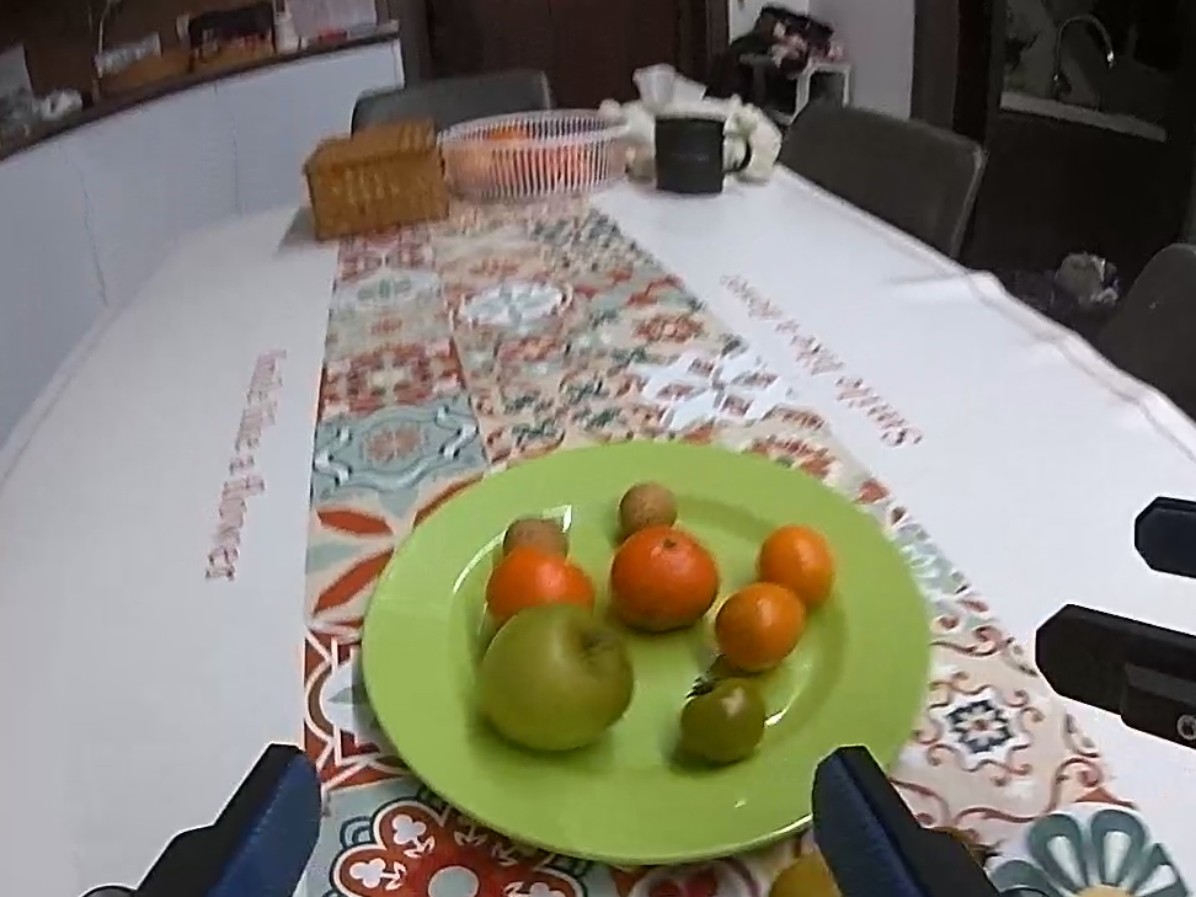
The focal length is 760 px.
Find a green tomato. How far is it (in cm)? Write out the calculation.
Position in the image: (725, 717)
Opposite edges: (679, 722), (767, 722)
Size in pixels = 767 - 679 = 88 px
Actual size ~ 2.9 cm
Distance = focal length * actual size / size in pixels = 760 * 2.9 / 88 = 25.0 cm
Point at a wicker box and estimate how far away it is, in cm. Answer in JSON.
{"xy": [378, 182], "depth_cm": 75.4}
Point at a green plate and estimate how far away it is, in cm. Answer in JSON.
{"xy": [873, 655], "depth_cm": 26.2}
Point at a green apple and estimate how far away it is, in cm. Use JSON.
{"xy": [554, 678], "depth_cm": 23.0}
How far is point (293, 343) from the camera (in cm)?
56.0
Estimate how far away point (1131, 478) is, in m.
0.361
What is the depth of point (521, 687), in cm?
23.3
